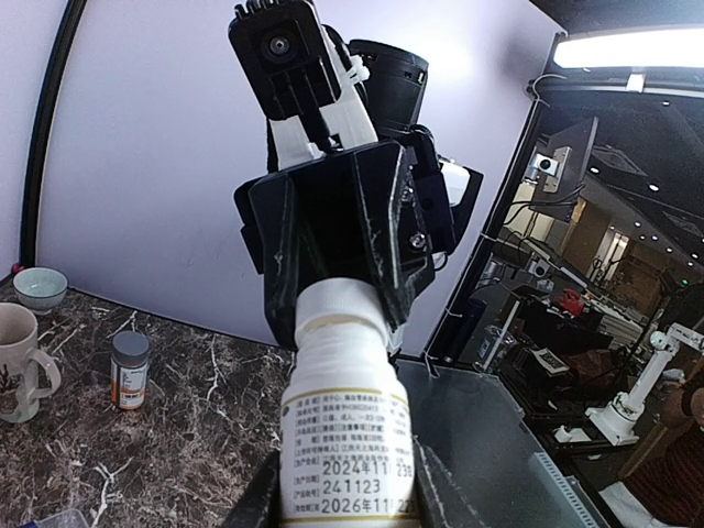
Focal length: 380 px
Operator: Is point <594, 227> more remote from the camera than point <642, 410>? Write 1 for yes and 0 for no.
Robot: 1
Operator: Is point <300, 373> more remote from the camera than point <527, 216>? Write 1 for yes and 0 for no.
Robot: 0
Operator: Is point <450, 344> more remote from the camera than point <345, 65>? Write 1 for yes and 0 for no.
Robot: 1
